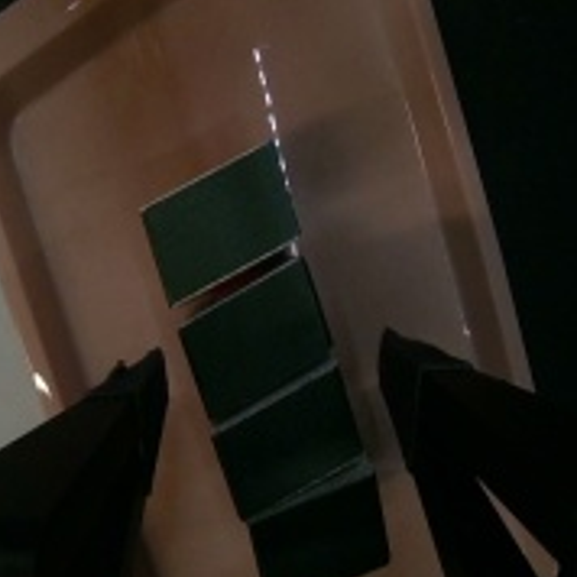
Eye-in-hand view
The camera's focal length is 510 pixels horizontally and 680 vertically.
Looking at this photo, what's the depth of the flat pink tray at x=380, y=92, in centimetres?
18.2 cm.
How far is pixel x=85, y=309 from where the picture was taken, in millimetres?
169 mm.
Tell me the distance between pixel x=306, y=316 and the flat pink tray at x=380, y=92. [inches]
3.1 in.
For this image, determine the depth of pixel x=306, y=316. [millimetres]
135 mm.
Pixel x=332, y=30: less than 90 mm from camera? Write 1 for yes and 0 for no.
0
